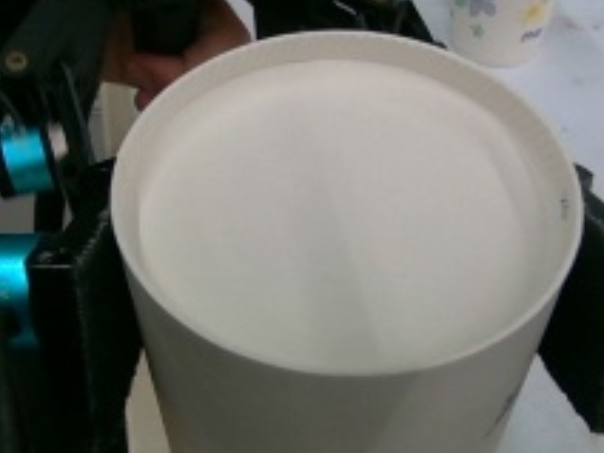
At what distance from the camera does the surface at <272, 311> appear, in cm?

approx. 7.7 cm

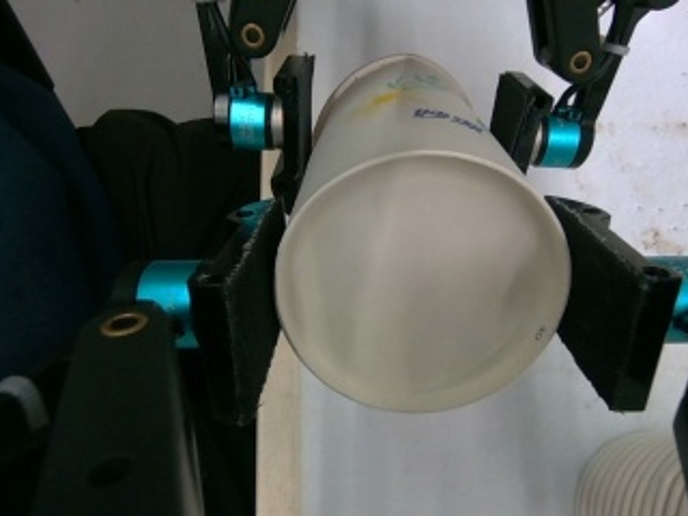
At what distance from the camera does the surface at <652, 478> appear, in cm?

approx. 14.2 cm

